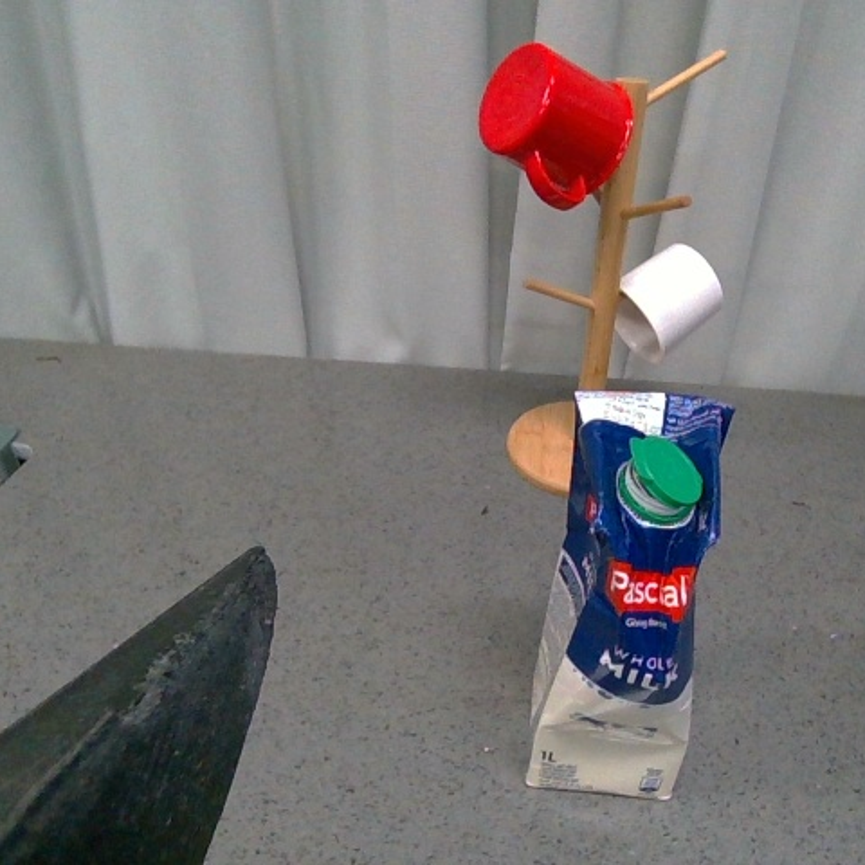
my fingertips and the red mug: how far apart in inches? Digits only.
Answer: 14.6
